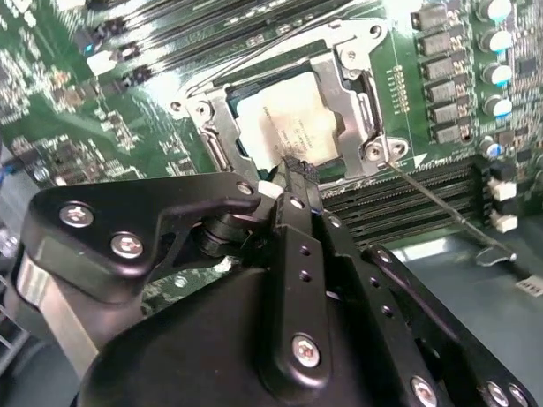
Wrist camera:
Looking at this photo, what's the depth of the green board @ 41,120 (centimetres)? -> 17.1
How much farther than the pale silvery cpu @ 294,125 is the spot at 421,229 from the camera (centimetres)? -> 3.7
Looking at this photo, what's the depth of the metal cpu cover @ 357,86 (centimetres)? -> 15.5
Does the spot at 177,22 lie beyond 7 cm of the camera? Reply YES or NO. -> YES
Looking at this photo, would you say the spot at 223,46 is nearer to the camera than the spot at 128,222? Reply YES or NO. -> NO
